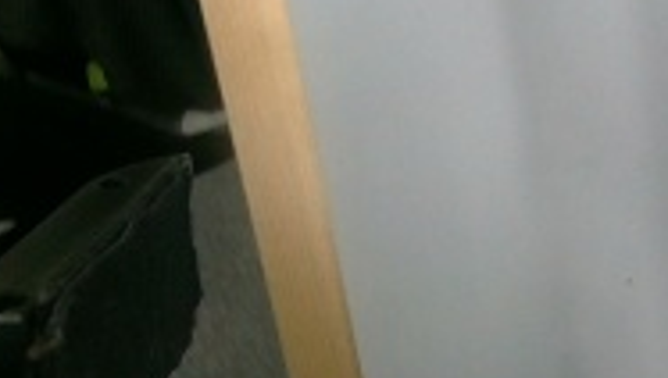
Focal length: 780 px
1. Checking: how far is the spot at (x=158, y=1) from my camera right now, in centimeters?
about 30 cm
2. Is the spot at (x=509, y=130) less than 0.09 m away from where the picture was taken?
no
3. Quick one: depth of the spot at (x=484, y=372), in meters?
about 0.21 m
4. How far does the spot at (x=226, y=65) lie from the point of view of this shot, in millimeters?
about 209 mm
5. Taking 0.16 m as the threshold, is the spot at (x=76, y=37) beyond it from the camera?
yes
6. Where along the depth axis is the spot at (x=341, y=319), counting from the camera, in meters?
about 0.22 m
